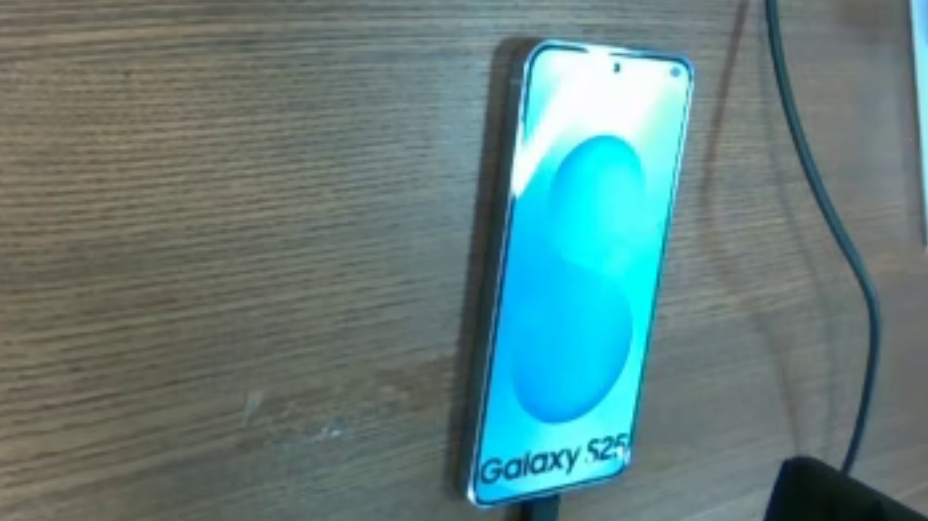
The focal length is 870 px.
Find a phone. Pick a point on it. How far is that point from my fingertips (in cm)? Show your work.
Where the fingertips would meet: pixel (342, 507), depth: about 9.5 cm
Phone: pixel (594, 155), depth: about 26.3 cm
Forward = object depth - fingertip depth = 26.3 - 9.5 = 16.8 cm
Right of the fingertips: about 7.5 cm
Down from the fingertips: about -4.8 cm
Distance = sqrt(forward^2 + right^2 + down^2) = sqrt(16.8^2 + 7.5^2 + (-4.8)^2) = 19.0 cm
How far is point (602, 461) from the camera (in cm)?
29.3
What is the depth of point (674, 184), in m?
0.284
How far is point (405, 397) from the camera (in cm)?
25.7
